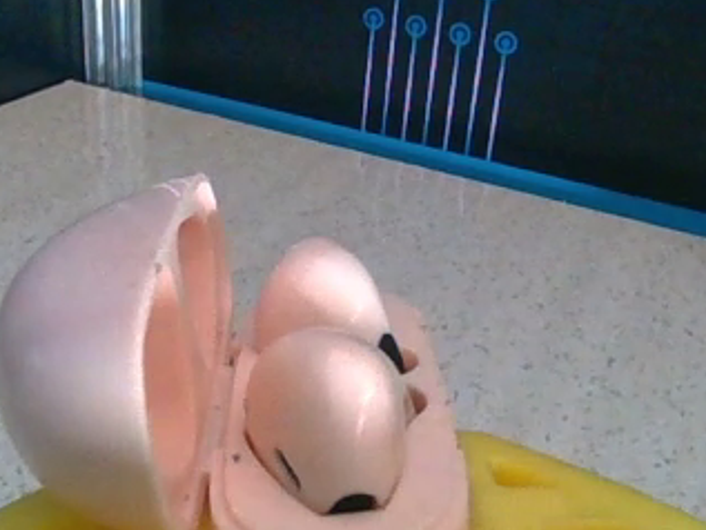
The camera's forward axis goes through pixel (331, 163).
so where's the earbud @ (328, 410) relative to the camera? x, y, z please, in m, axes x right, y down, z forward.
(0.000, 0.018, 0.064)

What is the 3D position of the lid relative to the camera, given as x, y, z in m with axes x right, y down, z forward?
(-0.015, 0.011, 0.061)

